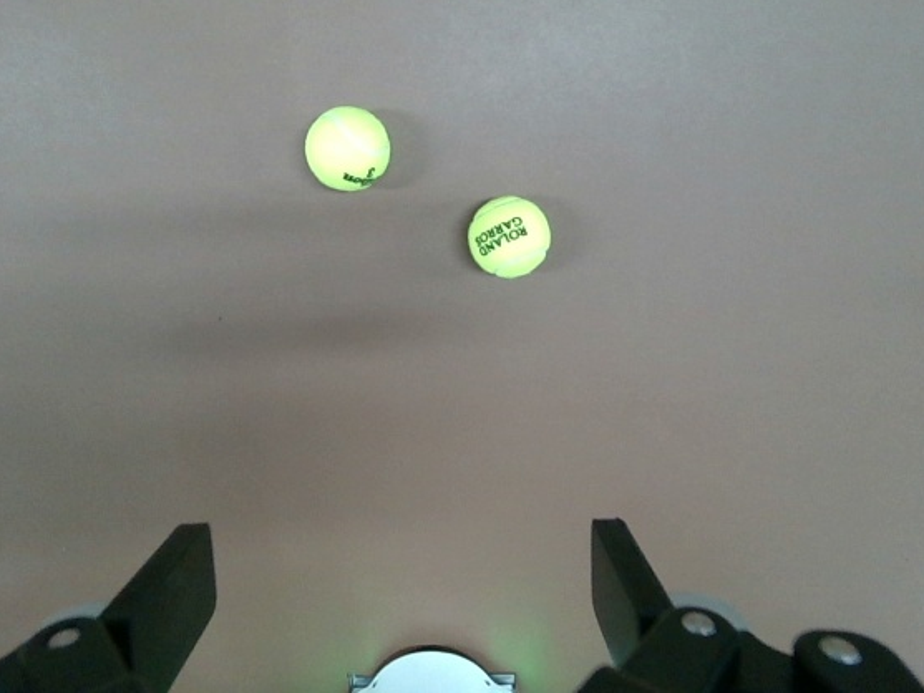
Edge to edge, the tennis ball at column 347, row 141 spans 6.5 centimetres.
